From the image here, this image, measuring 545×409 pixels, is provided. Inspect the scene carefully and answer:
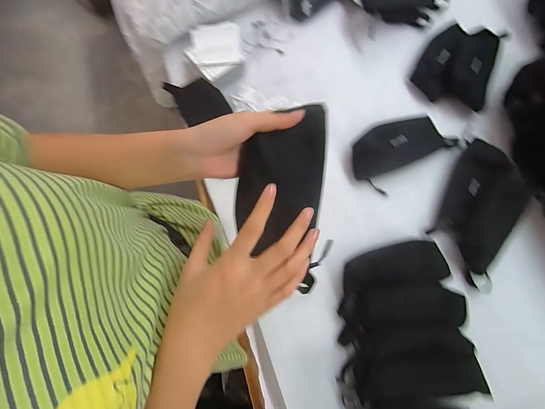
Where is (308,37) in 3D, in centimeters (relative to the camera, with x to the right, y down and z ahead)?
(8.3, -39.0, 65.9)

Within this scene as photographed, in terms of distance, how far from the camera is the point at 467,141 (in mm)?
572

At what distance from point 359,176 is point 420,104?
0.708 feet

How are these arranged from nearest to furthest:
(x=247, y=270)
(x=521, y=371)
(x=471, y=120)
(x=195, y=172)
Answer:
(x=247, y=270) < (x=195, y=172) < (x=521, y=371) < (x=471, y=120)

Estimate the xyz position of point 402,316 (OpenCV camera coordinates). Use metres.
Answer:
(0.215, 0.186, 0.467)

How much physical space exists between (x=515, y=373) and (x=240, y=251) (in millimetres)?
547

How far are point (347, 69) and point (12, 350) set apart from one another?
673 millimetres

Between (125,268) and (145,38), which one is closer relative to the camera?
(125,268)

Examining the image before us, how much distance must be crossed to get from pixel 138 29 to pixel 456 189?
76.0 centimetres

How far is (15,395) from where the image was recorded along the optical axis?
0.157 m

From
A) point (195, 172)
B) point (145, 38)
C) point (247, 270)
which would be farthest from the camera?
point (145, 38)

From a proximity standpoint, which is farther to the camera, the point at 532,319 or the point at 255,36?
the point at 255,36

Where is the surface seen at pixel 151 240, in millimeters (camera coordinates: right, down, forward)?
(-134, 40, 311)

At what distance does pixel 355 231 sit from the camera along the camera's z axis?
1.762ft

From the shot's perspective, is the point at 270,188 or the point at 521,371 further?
the point at 521,371

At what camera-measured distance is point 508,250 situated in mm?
553

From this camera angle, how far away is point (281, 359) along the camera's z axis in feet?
1.617

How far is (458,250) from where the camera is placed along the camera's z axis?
0.530 metres

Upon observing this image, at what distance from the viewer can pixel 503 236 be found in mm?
512

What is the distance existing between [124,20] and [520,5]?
3.019 ft

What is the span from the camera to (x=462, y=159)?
561 mm

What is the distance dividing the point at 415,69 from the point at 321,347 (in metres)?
0.602

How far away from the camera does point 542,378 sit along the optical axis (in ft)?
1.518
